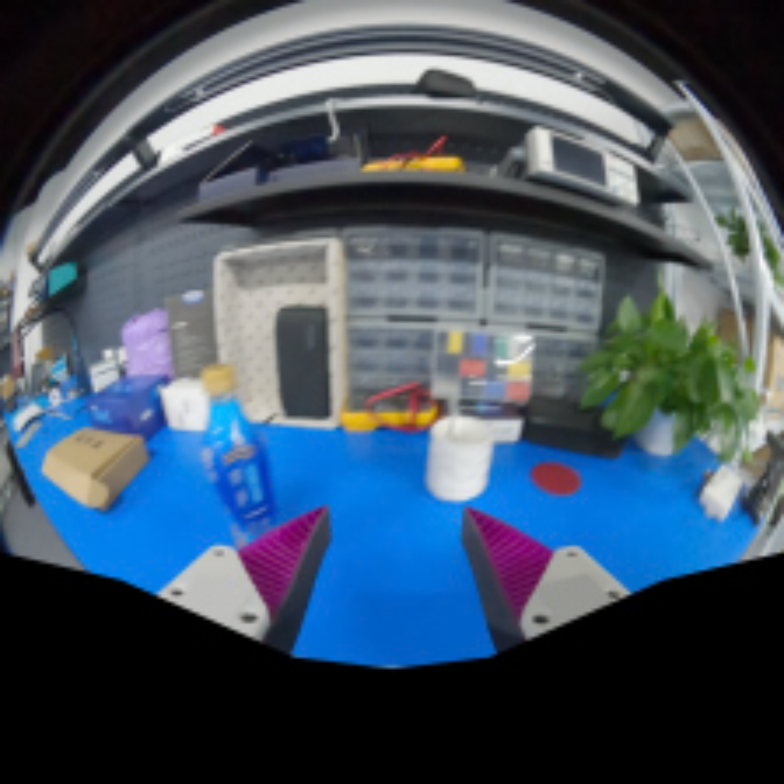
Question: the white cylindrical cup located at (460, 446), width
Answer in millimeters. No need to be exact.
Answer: 81

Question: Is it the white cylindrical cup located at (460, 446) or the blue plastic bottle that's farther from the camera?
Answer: white cylindrical cup

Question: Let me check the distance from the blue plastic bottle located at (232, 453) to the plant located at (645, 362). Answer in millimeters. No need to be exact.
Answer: 619

